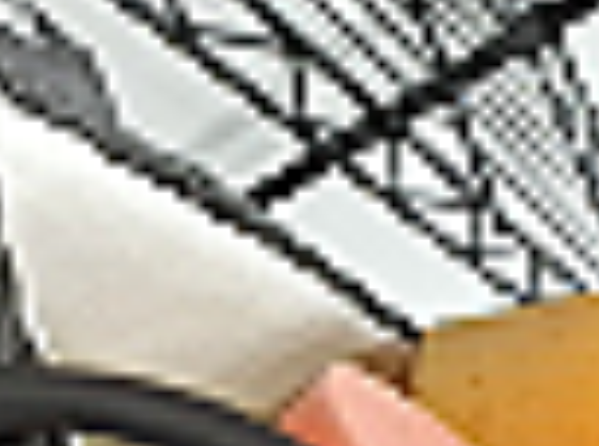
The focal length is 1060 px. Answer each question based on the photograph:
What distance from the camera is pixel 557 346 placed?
1.160ft

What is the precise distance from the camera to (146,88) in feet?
2.83

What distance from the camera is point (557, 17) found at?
2.615 feet

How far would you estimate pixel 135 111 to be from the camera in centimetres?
87.6

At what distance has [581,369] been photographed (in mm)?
347
